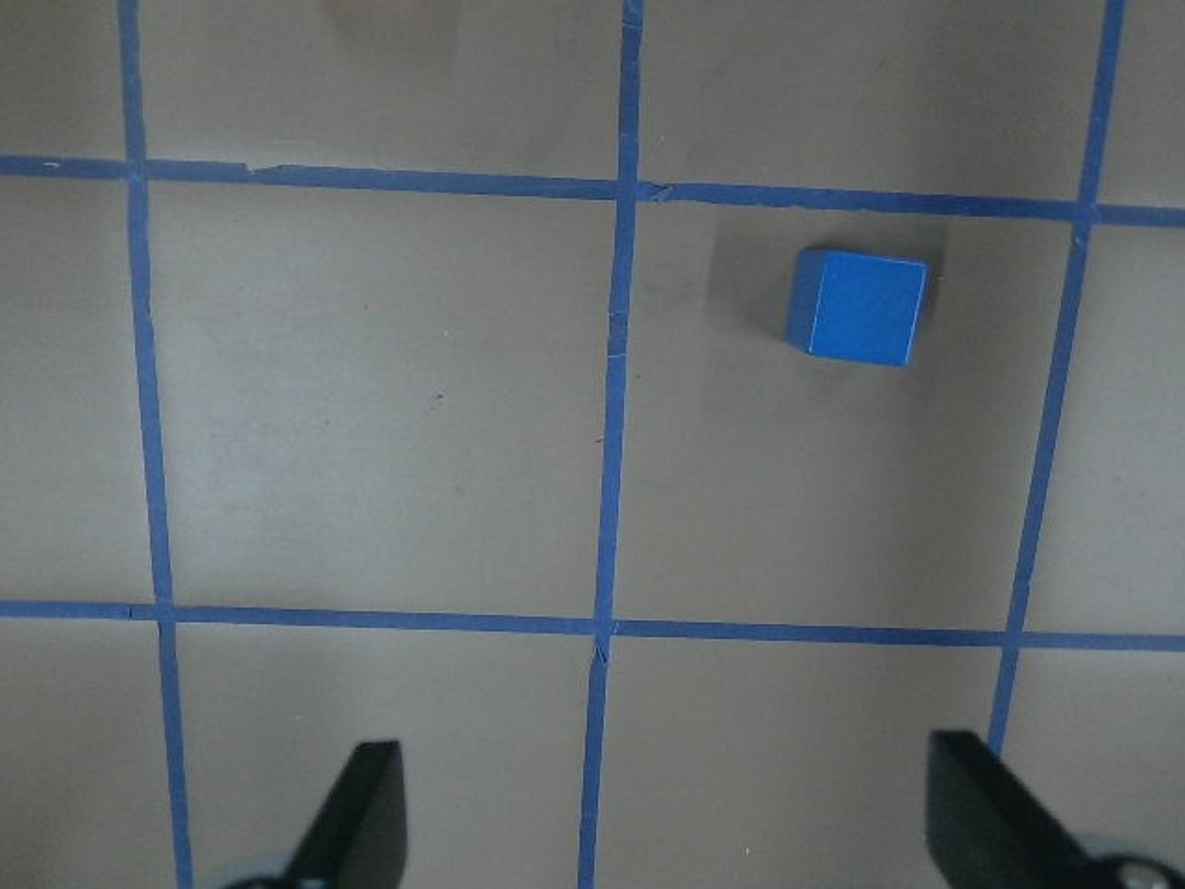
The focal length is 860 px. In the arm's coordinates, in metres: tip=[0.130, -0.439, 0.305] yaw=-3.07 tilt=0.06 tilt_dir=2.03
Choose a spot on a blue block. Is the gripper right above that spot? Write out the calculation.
Blue block: pixel (858, 300)
Going straight down, the gripper lands at: (606, 457)
Offset right in the picture ≈ 0.118 m
Offset up in the picture ≈ 0.081 m
Picture right, in the arm's axes = (cos(yaw), sin(yaw)) = (cos(-3.07), sin(-3.07)) = (-0.997, -0.072)
Picture up, in the arm's axes = (-sin(yaw), cos(yaw)) = (0.072, -0.997)
Move = offset right · picture right + offset up · picture up = 0.118 · (-0.997, -0.072) + 0.081 · (0.072, -0.997) = (-0.112, -0.089) m
New position = tip + move = (0.130, -0.439) + (-0.112, -0.089) = (0.018, -0.528) m
Length of the move = √((-0.112)² + (-0.089)²) = 0.143 m
Lined up (within 0.02 m)? 0.143 ≥ 0.02, so no
